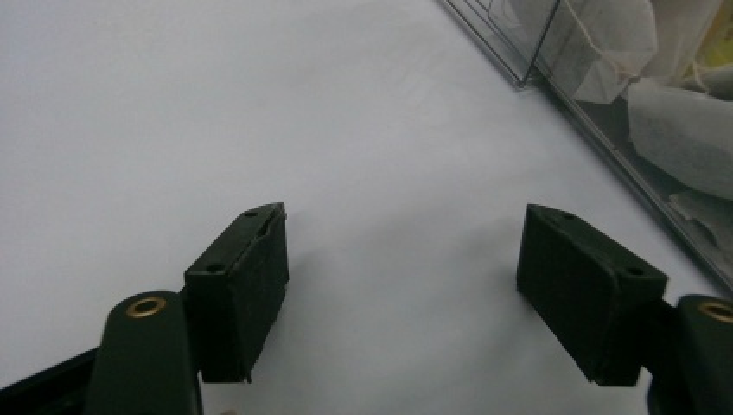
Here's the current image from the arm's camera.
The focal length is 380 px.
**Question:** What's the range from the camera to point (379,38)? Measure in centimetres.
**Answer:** 16.3 cm

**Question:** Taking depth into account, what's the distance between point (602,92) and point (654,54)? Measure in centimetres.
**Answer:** 1.8 cm

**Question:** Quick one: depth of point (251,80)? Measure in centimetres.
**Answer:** 15.2 cm

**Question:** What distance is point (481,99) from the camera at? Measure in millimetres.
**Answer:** 144 mm

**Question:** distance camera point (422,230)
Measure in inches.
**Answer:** 4.6 in

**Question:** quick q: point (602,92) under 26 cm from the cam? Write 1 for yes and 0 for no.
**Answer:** 1

